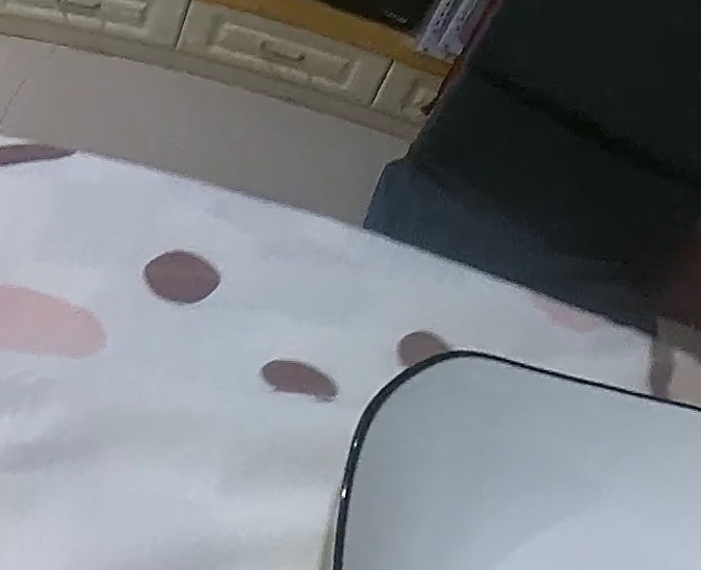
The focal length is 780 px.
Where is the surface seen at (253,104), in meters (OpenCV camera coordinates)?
(-0.225, -0.435, 1.806)

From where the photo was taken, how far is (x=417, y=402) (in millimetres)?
187

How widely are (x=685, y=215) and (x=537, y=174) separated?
0.21 m

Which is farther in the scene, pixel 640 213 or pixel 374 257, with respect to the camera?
pixel 640 213

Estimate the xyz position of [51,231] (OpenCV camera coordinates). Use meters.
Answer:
(-0.101, -0.023, 0.256)

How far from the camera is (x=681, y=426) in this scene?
225mm

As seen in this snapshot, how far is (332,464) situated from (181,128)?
4.970 feet

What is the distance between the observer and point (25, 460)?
0.635 ft

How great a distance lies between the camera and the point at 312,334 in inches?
10.36

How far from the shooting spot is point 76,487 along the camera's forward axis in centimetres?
19.3

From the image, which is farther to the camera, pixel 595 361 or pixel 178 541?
pixel 595 361

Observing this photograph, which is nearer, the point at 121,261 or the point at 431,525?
the point at 431,525

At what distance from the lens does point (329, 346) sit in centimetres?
26.2

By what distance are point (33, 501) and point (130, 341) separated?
0.06m

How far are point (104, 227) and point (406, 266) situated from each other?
116mm

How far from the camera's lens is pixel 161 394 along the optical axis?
0.735 feet

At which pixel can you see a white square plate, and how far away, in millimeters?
[593, 511], 212 millimeters

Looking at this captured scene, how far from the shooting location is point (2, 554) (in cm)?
17.2
